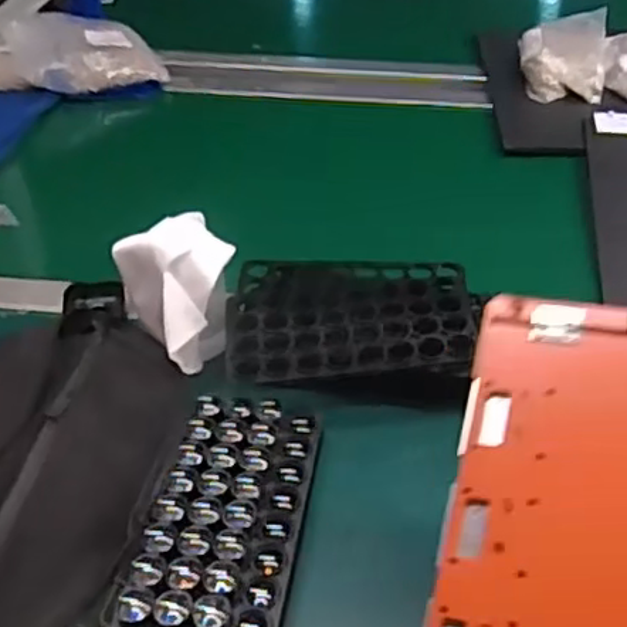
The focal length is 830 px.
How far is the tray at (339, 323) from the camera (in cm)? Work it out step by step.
Endpoints: (228, 323), (479, 323)
True size ≈ 20.9 cm
Apparent size = 479 − 228 = 251 px
Depth = focal length × true size ÷ apparent size = 830 × 20.9 ÷ 251 = 69.1 cm
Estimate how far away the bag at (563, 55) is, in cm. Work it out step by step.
Endpoints: (596, 9), (596, 104)
True size ≈ 12.5 cm
Apparent size = 104 − 9 = 95 px
Depth = focal length × true size ÷ apparent size = 830 × 12.5 ÷ 95 = 109.2 cm
